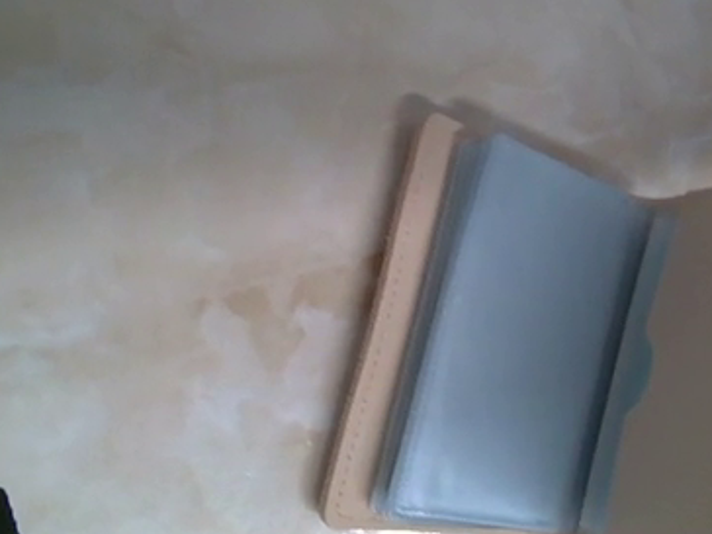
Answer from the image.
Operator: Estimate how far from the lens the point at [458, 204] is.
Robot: Looking through the camera, the point at [458, 204] is about 18.8 cm away.
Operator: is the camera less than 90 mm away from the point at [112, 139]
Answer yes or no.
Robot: No.
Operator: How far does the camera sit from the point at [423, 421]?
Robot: The camera is separated from the point at [423, 421] by 18.4 cm.
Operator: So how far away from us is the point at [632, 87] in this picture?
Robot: The estimated depth of the point at [632, 87] from the camera is 22.7 cm.
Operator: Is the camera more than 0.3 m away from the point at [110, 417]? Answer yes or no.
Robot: No.
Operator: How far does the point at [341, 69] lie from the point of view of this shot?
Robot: Looking through the camera, the point at [341, 69] is about 18.5 cm away.
